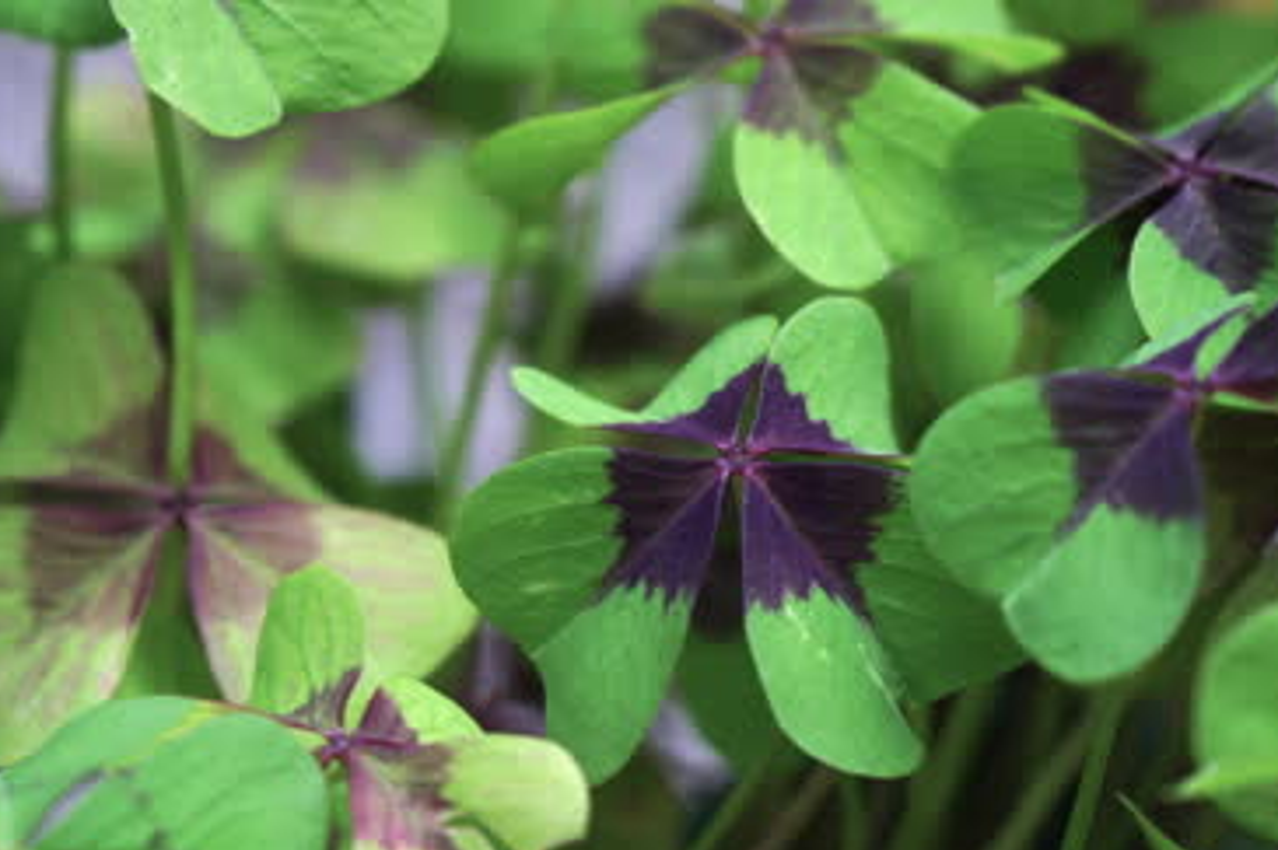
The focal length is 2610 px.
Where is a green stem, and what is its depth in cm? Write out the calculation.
Position in the image: (176, 292)
Edge pixels: (166, 103), (183, 484)
Span in pixels = √((183 − 166)² + (484 − 103)²) = 381 px
Real span ≈ 4.6 cm
Depth = focal length × real span / span in pixels = 2610 × 4.6 / 381 = 31.5 cm
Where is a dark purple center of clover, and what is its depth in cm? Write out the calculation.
Position in the image: (761, 487)
Edge pixels: (610, 501), (894, 494)
Span in pixels = √((894 − 610)² + (501 − 494)²) = 284 px
Real span ≈ 3.1 cm
Depth = focal length × real span / span in pixels = 2610 × 3.1 / 284 = 28.5 cm
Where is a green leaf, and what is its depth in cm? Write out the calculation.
Position in the image: (204, 816)
Edge pixels: (36, 841), (327, 802)
Span in pixels = √((327 − 36)² + (841 − 802)²) = 294 px
Real span ≈ 2.7 cm
Depth = focal length × real span / span in pixels = 2610 × 2.7 / 294 = 24.0 cm
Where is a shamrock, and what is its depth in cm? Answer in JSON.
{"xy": [1150, 480], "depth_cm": 24.9}
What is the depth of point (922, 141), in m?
0.316
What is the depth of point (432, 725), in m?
0.257
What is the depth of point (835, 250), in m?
0.304
